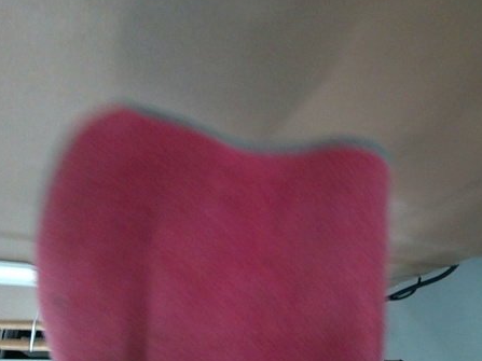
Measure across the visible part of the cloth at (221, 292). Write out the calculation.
Actual size ≈ 13.7 cm
Edge pixels: (38, 284), (384, 300)
Apparent size = √((384 − 38)² + (300 − 284)²) = 346 px
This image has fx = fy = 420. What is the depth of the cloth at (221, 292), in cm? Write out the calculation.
Depth = focal length × actual size ÷ apparent size = 420 × 13.7 ÷ 346 = 16.6 cm
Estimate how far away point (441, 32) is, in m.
0.312
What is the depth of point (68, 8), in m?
0.275
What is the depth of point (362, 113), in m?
0.394
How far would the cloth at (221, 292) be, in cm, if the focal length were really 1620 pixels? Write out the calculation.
Depth = focal length × actual size ÷ apparent size = 1620 × 13.7 ÷ 346 = 64.1 cm
